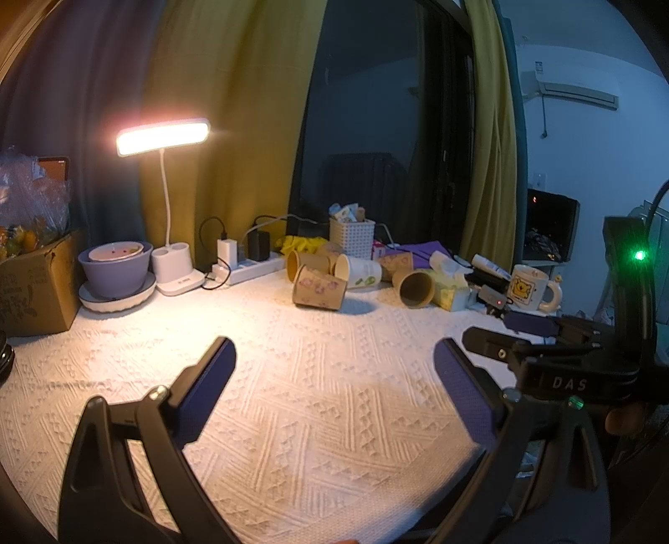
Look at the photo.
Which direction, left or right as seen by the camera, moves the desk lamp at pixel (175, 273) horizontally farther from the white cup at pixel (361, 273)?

Left

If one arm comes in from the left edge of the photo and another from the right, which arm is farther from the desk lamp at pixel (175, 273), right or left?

Right

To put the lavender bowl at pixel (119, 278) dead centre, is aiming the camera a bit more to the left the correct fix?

Yes

